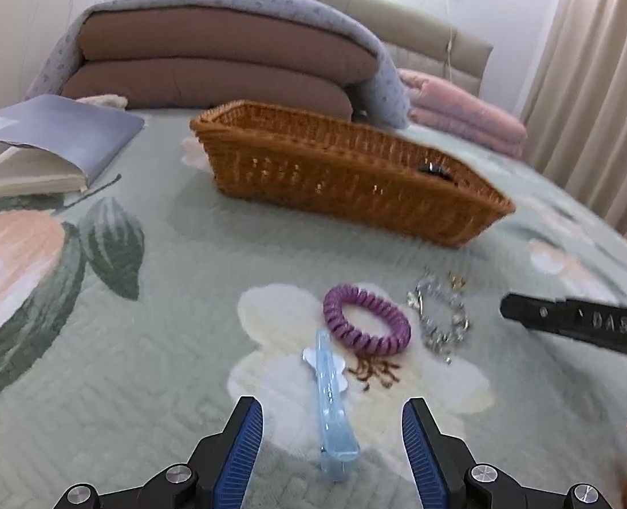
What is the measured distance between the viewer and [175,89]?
59.7cm

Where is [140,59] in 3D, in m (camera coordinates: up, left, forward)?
(0.397, 0.339, 0.559)

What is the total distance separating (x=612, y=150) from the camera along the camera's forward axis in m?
1.36

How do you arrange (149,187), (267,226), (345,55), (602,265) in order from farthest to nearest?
(345,55), (602,265), (149,187), (267,226)

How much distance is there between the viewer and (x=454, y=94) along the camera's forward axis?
1.28m

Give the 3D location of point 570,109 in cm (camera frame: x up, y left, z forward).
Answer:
(98.5, -153.5, 162.9)

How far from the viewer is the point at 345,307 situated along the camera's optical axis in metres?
0.21

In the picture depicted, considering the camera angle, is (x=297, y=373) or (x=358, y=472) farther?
(x=297, y=373)

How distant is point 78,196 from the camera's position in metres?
0.26

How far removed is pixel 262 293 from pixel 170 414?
9.2cm

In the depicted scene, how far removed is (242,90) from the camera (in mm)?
643

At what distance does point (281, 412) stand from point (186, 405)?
4.0cm

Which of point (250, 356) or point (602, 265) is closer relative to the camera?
point (250, 356)

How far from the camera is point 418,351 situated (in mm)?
188

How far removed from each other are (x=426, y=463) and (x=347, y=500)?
0.05 m

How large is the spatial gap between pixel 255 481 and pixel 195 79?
686 millimetres

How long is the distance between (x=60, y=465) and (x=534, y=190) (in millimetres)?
1099

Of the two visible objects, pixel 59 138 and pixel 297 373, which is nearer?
pixel 297 373

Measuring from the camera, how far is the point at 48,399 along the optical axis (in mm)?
111

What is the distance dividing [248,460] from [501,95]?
2653 millimetres

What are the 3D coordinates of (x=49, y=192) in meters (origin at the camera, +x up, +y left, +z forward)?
(0.069, 0.243, 0.257)

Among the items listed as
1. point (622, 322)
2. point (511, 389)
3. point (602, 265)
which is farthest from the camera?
point (602, 265)

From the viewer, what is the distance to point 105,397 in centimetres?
12.1
